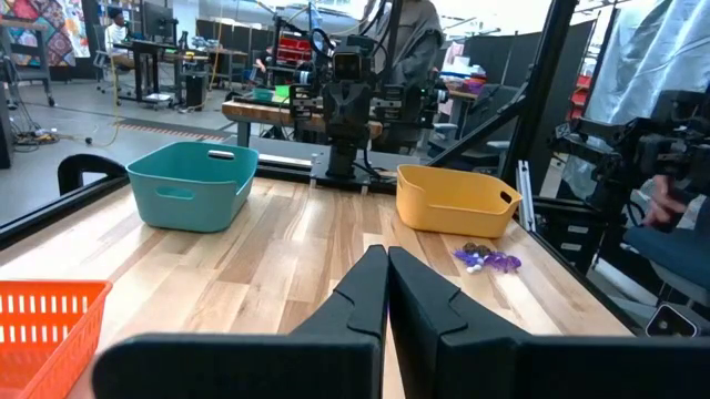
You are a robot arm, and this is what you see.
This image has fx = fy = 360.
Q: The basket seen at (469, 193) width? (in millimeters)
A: around 201 mm
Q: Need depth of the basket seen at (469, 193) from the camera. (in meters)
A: around 0.720 m
